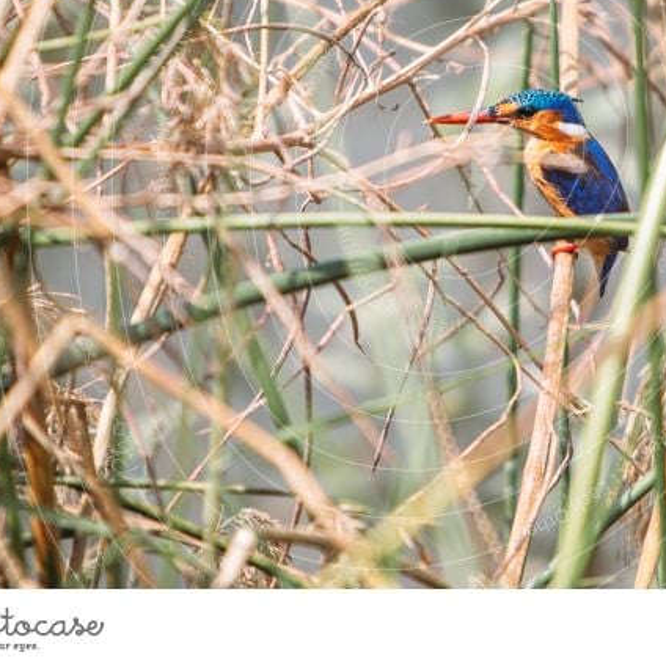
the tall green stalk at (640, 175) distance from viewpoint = 729 mm
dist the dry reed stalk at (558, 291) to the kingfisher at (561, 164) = 53 mm
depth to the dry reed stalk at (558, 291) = 736 mm
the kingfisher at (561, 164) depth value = 740 mm
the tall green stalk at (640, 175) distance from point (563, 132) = 38 mm
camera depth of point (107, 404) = 694 mm
